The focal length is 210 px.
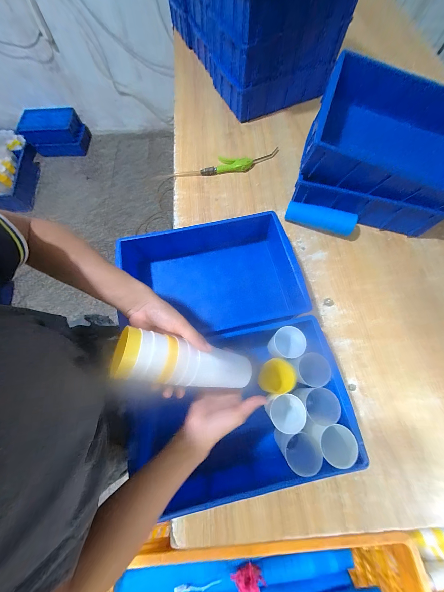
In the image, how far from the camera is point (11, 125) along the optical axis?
1.492 m

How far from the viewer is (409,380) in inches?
18.83

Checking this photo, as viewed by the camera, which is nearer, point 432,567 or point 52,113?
point 432,567

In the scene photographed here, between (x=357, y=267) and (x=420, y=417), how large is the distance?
1.220 ft

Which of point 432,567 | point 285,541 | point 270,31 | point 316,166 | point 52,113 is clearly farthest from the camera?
point 52,113

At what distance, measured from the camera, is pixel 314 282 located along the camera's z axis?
1.883 ft

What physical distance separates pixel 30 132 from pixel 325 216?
2.204 m

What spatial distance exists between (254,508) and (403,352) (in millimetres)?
480

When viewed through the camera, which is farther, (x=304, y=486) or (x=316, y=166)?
(x=316, y=166)

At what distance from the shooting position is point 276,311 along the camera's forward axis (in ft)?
1.639

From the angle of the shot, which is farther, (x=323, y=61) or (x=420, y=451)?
(x=323, y=61)

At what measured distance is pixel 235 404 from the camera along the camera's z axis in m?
0.336

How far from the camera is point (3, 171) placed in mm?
1325

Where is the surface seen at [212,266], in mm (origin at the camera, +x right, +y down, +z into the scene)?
(-28, -85, 587)

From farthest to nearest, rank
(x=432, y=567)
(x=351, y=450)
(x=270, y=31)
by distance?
(x=432, y=567) > (x=270, y=31) > (x=351, y=450)

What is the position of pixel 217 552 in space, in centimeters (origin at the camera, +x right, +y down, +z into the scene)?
(-0.8, 48.7, 39.2)

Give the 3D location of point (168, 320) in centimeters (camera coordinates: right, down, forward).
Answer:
(-7.2, 3.3, 27.8)

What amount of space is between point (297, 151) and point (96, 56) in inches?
56.57

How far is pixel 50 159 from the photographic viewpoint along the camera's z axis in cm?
163.2

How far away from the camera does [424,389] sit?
47.0 cm

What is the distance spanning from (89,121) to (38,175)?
0.577 meters

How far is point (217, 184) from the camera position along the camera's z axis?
0.686m

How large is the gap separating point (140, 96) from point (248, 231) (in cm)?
171.6
